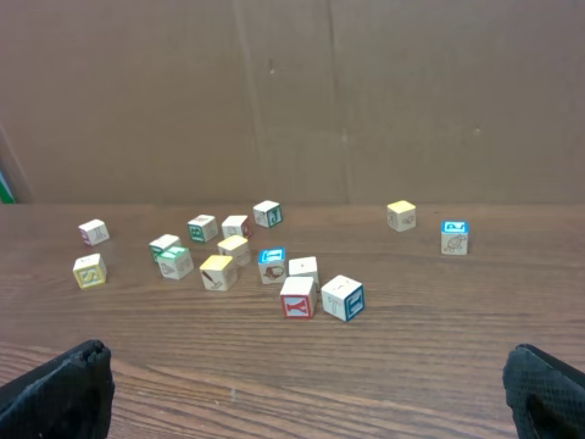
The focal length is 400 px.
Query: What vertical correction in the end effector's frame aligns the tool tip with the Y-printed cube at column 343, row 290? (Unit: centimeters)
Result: down by 15.3
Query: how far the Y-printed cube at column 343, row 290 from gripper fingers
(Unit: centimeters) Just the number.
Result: 29.3
